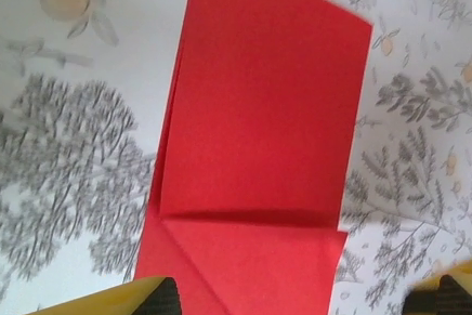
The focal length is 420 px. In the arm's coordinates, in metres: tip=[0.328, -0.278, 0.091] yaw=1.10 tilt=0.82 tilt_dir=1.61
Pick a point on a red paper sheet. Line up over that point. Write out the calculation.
Red paper sheet: pixel (259, 160)
Where the gripper would land: (163, 225)
Error right in the picture ≈ 0.042 m
Error up in the picture ≈ 0.018 m
Picture right, in the arm's axes = (cos(yaw), sin(yaw)) = (cos(1.10), sin(1.10)) = (0.454, 0.891)
Picture up, in the arm's axes = (-sin(yaw), cos(yaw)) = (-0.891, 0.454)
Move = error right × picture right + error up × picture up = 0.042 × (0.454, 0.891) + 0.018 × (-0.891, 0.454) = (0.003, 0.046) m
Target = tip + move = (0.328, -0.278) + (0.003, 0.046) = (0.331, -0.232) m
Length of the move = √(0.003² + 0.046²) = 0.046 m
Lined up already (within 0.02 m)? 0.046 ≥ 0.02, so no
